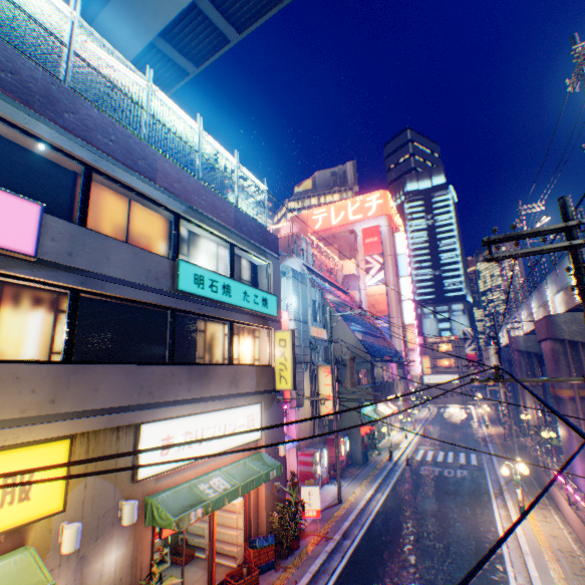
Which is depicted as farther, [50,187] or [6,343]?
[50,187]

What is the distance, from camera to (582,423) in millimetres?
16849

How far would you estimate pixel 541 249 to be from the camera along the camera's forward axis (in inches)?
276

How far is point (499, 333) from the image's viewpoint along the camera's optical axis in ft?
152

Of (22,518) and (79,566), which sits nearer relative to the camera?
(22,518)

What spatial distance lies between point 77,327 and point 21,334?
1106 mm

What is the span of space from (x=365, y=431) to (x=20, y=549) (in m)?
22.6

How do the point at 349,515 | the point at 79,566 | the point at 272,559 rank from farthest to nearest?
the point at 349,515
the point at 272,559
the point at 79,566

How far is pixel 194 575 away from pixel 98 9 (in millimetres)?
24151

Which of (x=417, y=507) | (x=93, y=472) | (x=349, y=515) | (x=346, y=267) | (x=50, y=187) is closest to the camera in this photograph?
(x=93, y=472)

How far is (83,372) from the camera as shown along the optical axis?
6.66 metres

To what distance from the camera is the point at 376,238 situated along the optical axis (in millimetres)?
46905

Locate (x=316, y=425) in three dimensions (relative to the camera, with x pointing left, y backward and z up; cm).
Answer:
(-156, -2066, -874)

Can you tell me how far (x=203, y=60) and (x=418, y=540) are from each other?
2684cm

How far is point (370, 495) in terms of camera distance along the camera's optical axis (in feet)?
55.0

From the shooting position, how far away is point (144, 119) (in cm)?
940

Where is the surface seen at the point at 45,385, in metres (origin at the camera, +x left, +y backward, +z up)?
(4.71, -6.00, -1.79)

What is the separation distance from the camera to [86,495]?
259 inches

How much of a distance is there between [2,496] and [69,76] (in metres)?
8.77

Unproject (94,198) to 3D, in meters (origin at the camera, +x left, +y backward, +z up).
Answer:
(5.01, -8.16, 2.37)

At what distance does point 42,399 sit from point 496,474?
24.4 metres

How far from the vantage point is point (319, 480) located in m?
17.8

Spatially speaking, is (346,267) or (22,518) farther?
(346,267)
